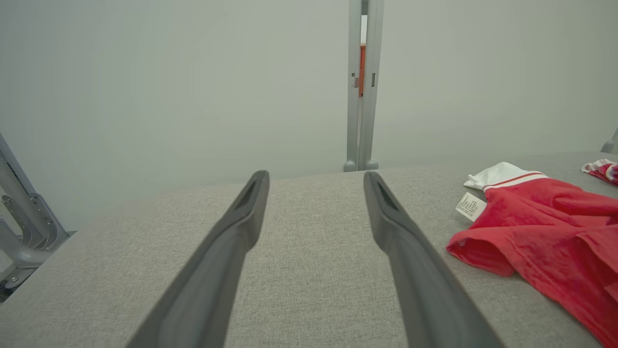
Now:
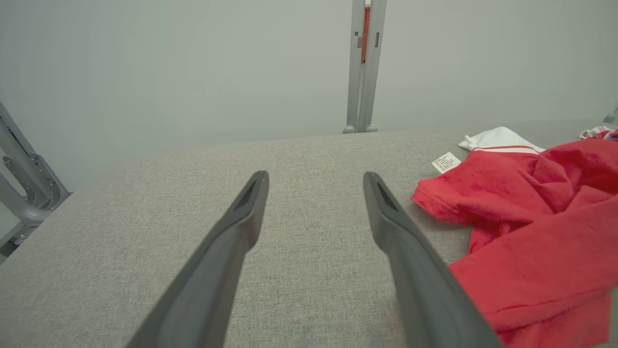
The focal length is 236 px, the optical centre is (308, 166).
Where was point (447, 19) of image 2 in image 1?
[440, 57]
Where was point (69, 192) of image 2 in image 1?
[68, 231]
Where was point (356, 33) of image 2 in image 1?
[353, 74]
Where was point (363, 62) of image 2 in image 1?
[361, 95]
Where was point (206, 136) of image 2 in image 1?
[207, 173]
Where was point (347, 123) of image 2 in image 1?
[347, 159]
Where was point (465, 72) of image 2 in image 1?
[460, 106]
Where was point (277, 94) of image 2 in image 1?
[278, 131]
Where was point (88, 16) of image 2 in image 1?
[96, 62]
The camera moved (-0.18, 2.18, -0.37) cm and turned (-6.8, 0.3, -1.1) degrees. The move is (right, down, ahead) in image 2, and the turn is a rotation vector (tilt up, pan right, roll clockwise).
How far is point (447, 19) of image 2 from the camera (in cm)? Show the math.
Match in image 1: (440, 57)
Lens distortion: small
Corrected for the turn = (440, 57) rotated by (6.8, -0.3, 1.1) degrees = (449, 24)
Shift in y = 24 − 19 = 5 px, too small to triangulate
Depth ≈ 57.9 cm
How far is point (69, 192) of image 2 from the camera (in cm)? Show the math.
Match in image 1: (68, 231)
Lens distortion: too large to triangulate
Depth ≈ 78.4 cm
